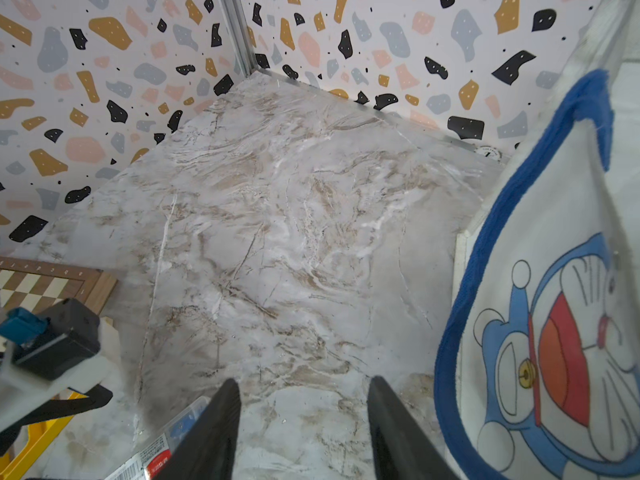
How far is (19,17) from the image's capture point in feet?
1.217

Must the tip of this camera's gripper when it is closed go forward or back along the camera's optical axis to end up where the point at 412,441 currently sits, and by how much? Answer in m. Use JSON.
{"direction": "back", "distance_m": 0.028}

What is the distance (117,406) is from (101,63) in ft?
1.753

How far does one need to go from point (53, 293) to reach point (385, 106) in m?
0.601

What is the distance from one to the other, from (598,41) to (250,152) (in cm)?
43.8

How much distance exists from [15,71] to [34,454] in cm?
50.6

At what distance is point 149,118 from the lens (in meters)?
0.565

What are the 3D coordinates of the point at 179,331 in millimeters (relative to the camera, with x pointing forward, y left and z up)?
(328, 177, -107)

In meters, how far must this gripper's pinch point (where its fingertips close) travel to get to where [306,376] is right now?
0.213

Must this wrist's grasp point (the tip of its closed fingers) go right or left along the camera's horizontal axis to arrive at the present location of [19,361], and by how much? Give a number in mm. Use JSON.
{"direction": "left", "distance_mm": 162}

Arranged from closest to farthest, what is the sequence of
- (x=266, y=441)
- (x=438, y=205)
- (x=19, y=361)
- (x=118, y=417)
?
(x=19, y=361)
(x=266, y=441)
(x=118, y=417)
(x=438, y=205)

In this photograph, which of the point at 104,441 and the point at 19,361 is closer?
the point at 19,361

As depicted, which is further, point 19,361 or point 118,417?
point 118,417

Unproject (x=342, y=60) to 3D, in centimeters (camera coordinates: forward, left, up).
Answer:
(51.7, -4.1, 32.2)

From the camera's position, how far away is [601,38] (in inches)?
6.16

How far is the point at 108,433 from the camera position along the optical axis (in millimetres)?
278

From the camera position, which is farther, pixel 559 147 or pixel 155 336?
pixel 155 336

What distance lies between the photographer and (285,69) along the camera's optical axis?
0.624 meters

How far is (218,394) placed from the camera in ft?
0.268

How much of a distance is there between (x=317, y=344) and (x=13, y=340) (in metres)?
0.243

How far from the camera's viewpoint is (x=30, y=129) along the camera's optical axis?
0.430m

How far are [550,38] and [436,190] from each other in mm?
197

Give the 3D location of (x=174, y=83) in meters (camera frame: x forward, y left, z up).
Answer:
(0.572, 0.324, 0.324)

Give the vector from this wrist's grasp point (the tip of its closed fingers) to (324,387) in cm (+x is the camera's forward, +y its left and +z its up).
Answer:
(18.8, -0.8, -9.3)

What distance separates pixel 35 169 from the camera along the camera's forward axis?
1.493 feet

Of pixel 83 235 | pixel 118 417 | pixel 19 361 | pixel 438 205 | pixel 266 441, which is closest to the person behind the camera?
pixel 19 361

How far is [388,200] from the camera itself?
1.310ft
